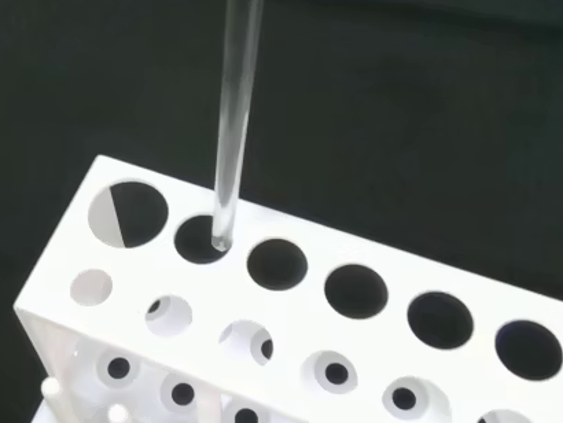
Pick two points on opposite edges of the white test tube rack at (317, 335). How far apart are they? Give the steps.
Actual size ≈ 18.7 cm
Edge pixels: (18, 300), (554, 300)
Size in pixels = 554 − 18 = 536 px
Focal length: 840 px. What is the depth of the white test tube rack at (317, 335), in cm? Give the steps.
Depth = focal length × actual size / size in pixels = 840 × 18.7 / 536 = 29.3 cm
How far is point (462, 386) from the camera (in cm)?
27.5
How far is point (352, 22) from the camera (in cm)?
49.0
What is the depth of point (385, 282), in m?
0.299
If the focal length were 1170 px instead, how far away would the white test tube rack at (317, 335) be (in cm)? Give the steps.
Depth = focal length × actual size / size in pixels = 1170 × 18.7 / 536 = 40.8 cm
